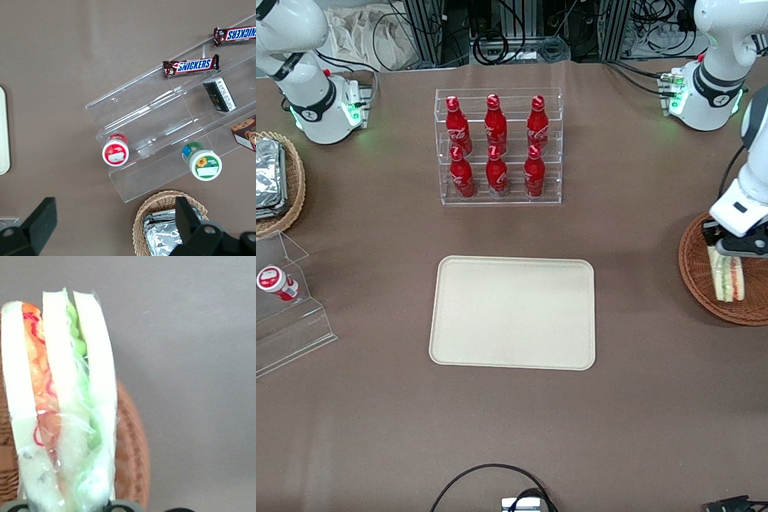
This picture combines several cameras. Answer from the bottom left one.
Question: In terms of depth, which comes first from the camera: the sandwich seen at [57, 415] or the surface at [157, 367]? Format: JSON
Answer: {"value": "sandwich seen at [57, 415]"}

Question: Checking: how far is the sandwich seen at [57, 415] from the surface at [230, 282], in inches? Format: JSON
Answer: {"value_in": 11.0}

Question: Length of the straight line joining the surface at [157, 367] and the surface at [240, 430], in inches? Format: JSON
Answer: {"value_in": 4.2}

